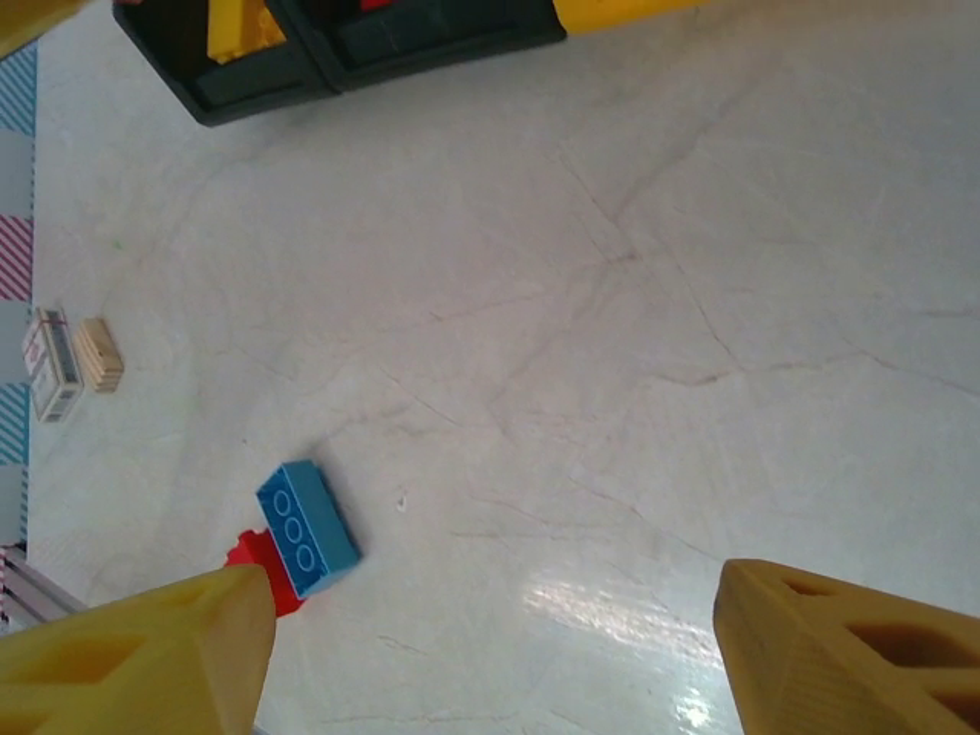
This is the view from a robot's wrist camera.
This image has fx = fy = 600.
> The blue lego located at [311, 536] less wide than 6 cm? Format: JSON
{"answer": true}
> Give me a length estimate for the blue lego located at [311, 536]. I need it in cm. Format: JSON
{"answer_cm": 6.5}
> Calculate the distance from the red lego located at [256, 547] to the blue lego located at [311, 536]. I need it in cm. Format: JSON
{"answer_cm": 4.5}
